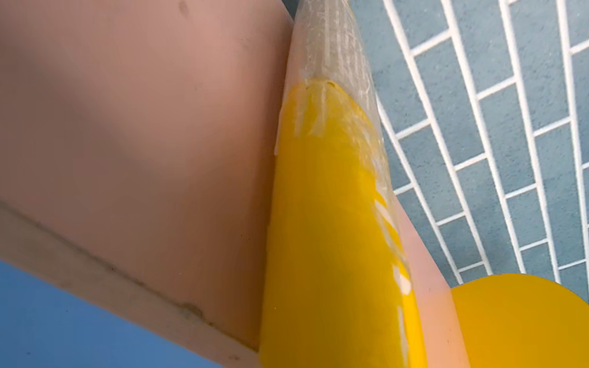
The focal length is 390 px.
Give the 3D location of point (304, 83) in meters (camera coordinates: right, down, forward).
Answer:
(0.004, -0.029, 0.134)

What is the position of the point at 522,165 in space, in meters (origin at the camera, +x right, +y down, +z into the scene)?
(0.245, -0.018, 0.398)

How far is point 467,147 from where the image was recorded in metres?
0.395

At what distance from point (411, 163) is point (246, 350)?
1.156 feet

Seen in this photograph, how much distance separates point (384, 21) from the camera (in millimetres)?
341

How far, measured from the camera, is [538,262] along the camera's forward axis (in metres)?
0.475

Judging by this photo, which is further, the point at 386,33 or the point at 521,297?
the point at 521,297

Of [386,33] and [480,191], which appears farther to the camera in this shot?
[480,191]

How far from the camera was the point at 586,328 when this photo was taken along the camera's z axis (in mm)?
319

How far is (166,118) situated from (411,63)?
29.6 cm

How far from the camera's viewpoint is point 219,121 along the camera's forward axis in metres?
0.127

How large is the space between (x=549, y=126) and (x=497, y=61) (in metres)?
0.091

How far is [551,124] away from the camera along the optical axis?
368 mm

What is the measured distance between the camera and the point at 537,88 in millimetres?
352

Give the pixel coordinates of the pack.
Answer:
[338,302]

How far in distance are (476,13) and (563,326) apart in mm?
280

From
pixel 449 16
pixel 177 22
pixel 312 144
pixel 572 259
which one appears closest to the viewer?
pixel 312 144

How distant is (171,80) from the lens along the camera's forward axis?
116 mm
